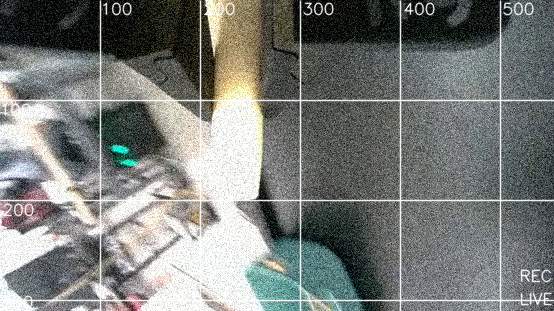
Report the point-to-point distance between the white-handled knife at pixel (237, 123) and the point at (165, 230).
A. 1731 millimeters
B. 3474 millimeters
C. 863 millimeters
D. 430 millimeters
B. 3474 millimeters
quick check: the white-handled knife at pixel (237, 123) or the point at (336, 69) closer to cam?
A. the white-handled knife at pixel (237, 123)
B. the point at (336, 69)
A. the white-handled knife at pixel (237, 123)
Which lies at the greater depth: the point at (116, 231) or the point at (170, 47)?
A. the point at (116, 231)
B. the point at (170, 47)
A. the point at (116, 231)
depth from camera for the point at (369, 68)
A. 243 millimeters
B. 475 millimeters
A. 243 millimeters
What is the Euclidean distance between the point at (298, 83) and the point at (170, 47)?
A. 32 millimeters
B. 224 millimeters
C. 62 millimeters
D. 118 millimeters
A. 32 millimeters
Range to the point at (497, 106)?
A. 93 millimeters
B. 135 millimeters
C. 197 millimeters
C. 197 millimeters
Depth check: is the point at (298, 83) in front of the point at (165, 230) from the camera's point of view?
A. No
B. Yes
B. Yes
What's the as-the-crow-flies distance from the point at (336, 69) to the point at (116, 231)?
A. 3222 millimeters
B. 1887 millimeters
A. 3222 millimeters
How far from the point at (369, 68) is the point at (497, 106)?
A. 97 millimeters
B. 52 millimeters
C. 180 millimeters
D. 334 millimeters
A. 97 millimeters
